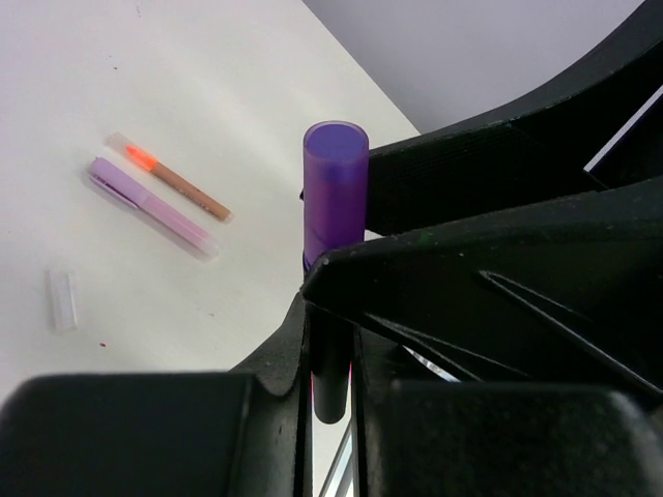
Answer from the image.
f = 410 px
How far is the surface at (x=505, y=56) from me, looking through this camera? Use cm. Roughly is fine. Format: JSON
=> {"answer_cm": 62}
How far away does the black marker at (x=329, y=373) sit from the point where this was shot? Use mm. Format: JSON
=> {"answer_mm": 130}
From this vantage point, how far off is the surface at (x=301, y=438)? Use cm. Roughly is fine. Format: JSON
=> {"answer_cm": 8}
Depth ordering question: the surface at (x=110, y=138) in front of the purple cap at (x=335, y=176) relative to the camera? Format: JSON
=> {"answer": false}
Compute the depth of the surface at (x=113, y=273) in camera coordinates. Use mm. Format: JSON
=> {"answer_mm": 301}
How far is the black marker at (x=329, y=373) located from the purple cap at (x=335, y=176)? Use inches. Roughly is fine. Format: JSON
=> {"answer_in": 3}
